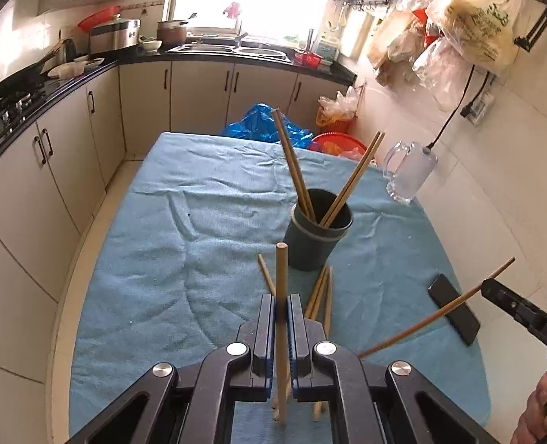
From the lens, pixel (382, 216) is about 502 millimeters away.
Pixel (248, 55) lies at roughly 1179 millimeters from the camera.
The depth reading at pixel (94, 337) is 214 millimeters.
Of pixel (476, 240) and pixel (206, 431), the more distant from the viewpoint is pixel (476, 240).
